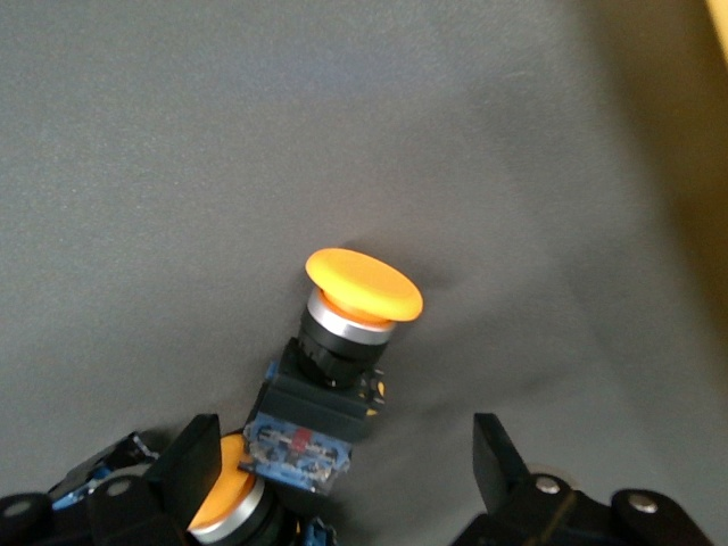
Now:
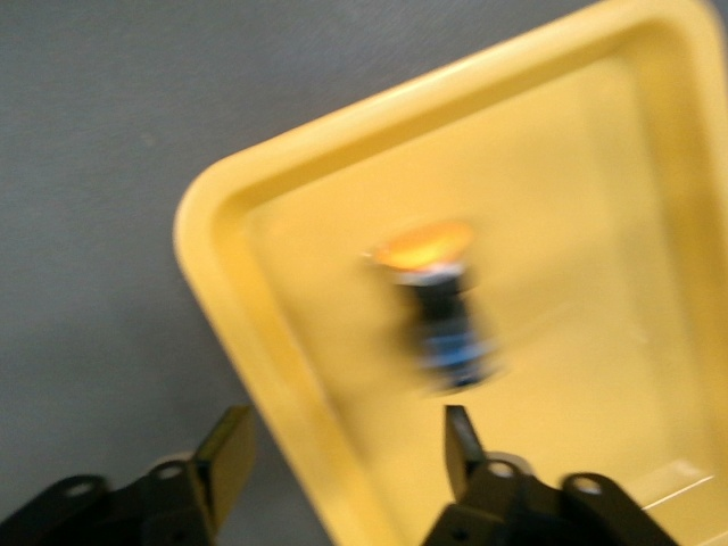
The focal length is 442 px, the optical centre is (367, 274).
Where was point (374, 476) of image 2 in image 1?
out of view
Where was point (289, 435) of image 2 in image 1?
out of view
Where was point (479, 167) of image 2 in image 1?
out of view
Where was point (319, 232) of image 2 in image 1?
out of view
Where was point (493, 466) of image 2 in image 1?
on the gripper
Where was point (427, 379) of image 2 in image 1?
out of view
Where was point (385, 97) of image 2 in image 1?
out of view
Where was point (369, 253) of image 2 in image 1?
out of view
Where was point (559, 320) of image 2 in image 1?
out of view
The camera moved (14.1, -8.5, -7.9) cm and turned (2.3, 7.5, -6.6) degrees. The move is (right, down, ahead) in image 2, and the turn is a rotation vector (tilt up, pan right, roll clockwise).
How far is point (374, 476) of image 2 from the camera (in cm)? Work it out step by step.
In image 1: out of view, so can't triangulate
Depth by eye ~ 26.4 cm
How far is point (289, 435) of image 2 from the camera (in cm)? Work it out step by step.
In image 1: out of view, so can't triangulate
Depth by eye ~ 21.7 cm
